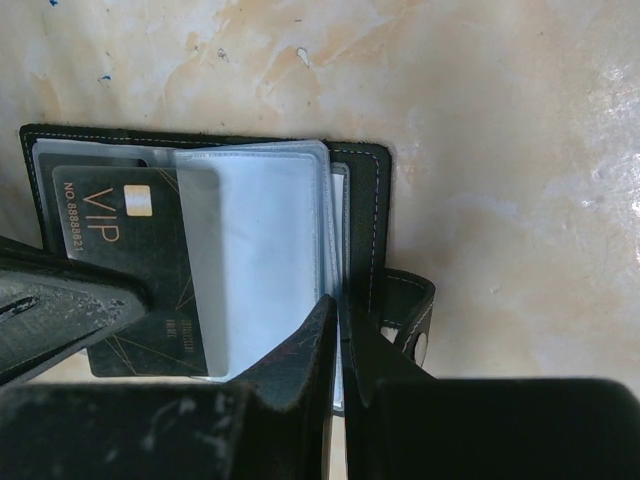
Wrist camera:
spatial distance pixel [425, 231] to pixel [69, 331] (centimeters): 13.2
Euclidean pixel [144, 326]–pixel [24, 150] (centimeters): 9.2
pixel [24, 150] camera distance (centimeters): 19.2
